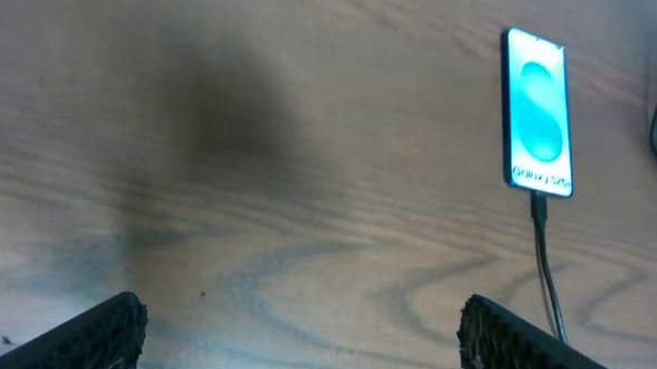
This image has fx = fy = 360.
**Question:** Find: distance between gripper tips and the phone at <535, 94>. Tell me briefly.
**Answer:** Straight-line range from the fingertips to the phone at <535, 94>: 34.1 centimeters.

